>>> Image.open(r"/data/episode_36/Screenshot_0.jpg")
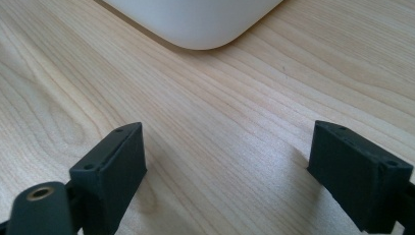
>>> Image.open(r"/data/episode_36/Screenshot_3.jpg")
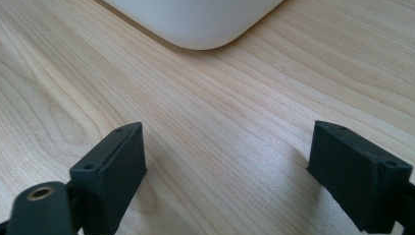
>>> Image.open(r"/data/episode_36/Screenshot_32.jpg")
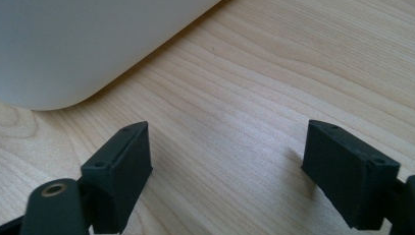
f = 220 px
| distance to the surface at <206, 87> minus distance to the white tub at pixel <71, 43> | 0.039 m |
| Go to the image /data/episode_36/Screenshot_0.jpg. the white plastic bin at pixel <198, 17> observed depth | 0.118 m |
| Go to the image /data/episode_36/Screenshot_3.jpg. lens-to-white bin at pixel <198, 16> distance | 0.119 m |
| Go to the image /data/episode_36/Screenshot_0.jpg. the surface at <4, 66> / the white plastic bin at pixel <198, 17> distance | 0.119 m |
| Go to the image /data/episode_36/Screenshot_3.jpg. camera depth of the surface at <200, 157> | 0.106 m |
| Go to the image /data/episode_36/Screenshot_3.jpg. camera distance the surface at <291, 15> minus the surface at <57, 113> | 0.040 m |
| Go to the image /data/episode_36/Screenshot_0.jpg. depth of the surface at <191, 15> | 0.118 m |
